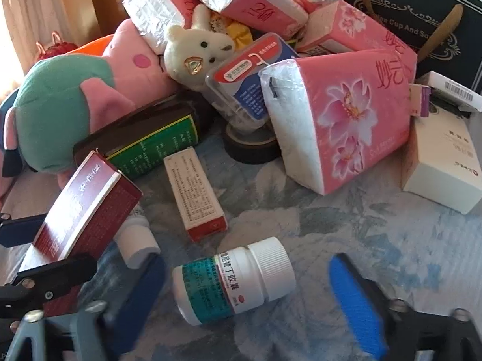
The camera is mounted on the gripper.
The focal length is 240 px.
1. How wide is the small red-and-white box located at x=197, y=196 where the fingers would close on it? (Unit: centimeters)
2.6 centimeters
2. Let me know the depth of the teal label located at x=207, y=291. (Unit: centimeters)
10.6 centimeters
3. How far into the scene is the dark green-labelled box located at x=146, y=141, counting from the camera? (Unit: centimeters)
16.6 centimeters
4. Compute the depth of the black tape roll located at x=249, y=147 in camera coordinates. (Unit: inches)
7.3 inches
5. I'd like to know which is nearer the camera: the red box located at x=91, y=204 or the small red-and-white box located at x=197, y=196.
The red box
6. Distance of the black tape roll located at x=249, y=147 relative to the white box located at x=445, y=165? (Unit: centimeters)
15.8 centimeters
